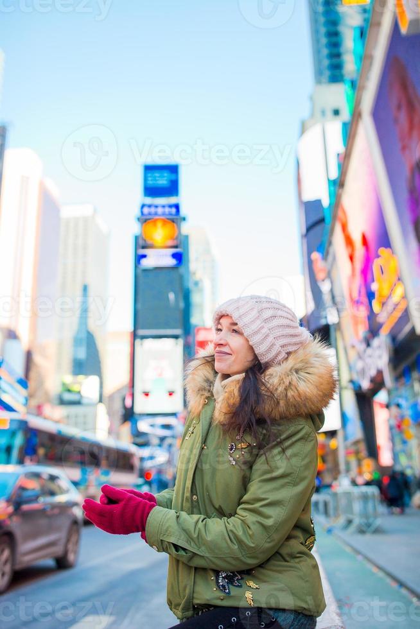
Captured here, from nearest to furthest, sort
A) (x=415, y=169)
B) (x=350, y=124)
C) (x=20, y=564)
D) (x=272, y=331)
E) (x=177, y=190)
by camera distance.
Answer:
(x=272, y=331) < (x=20, y=564) < (x=415, y=169) < (x=350, y=124) < (x=177, y=190)

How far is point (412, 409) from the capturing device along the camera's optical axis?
2338 centimetres

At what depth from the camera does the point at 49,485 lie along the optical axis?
9633mm

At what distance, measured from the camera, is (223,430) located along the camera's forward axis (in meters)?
2.01

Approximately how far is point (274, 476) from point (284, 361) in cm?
48

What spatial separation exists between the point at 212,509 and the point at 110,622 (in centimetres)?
456

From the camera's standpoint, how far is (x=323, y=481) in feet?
211

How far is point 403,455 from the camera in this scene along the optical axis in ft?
90.4

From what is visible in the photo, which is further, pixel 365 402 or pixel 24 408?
pixel 365 402

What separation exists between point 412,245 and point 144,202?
1273 inches

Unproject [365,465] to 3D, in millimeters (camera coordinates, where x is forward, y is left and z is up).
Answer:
(35094, -9561, -9245)

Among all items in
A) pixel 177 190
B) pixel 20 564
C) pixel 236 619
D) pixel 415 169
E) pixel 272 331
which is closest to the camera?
pixel 236 619

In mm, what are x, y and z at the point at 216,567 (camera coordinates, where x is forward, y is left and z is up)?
(1795, -21, -793)

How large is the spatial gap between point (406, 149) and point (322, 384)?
15537 millimetres

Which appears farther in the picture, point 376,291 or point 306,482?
point 376,291

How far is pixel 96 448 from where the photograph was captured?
931 inches

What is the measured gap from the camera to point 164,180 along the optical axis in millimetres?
46375

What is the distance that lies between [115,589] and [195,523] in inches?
257

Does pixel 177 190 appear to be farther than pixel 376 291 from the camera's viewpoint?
Yes

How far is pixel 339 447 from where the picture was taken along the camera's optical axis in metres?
44.8

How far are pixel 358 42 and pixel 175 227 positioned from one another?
62.2 ft

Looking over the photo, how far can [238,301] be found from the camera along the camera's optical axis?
2312 mm

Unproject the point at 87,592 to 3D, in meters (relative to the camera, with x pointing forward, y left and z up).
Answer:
(7.41, 1.60, -3.61)
